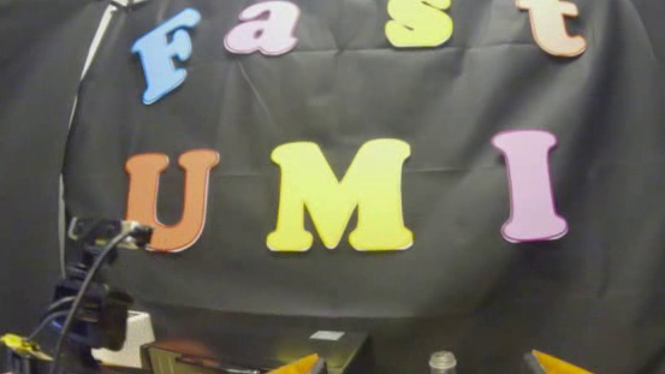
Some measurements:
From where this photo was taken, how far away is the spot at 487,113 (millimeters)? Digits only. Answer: 874
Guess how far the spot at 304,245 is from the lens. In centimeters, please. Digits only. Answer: 91.2
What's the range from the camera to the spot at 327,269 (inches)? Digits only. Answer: 34.9
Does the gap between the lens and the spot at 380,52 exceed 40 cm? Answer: yes
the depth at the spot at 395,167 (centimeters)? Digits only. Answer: 90.8
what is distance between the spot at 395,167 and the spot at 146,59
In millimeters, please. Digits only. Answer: 869
